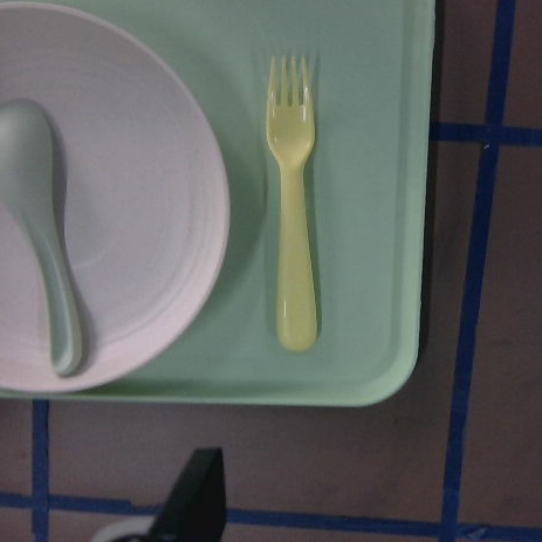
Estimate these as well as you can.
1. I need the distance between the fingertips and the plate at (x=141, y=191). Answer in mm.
205
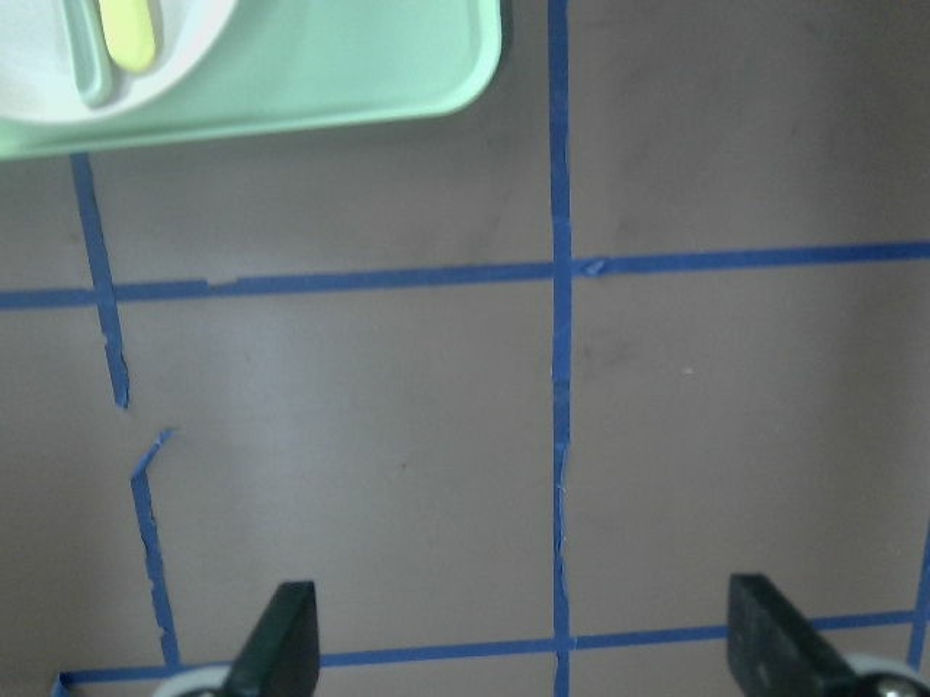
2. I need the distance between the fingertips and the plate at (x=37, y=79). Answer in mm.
333
